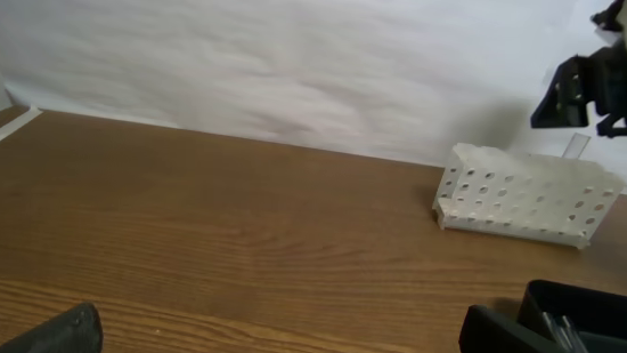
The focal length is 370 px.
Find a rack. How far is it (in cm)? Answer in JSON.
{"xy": [524, 195], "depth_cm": 43.0}
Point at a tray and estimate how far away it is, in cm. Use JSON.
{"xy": [594, 315], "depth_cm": 32.4}
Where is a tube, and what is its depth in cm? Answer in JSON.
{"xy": [576, 147], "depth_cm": 55.5}
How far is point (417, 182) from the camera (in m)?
0.562
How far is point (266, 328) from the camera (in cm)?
30.5
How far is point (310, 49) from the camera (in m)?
0.558
